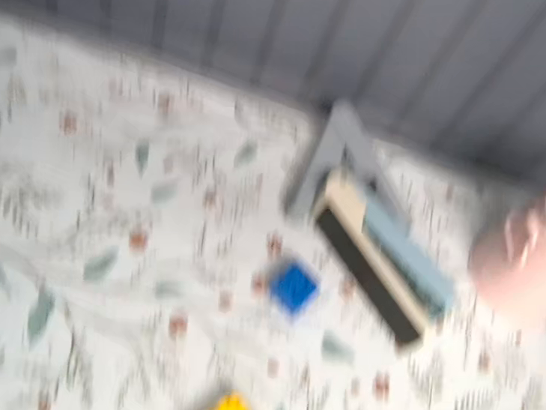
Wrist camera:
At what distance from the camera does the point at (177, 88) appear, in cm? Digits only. 50.3
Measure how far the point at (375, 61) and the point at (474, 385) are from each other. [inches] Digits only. 11.7
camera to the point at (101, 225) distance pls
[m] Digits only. 0.413
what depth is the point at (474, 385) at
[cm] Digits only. 43.5
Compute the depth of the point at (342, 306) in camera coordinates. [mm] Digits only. 437
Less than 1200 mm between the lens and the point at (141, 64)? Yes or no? Yes.
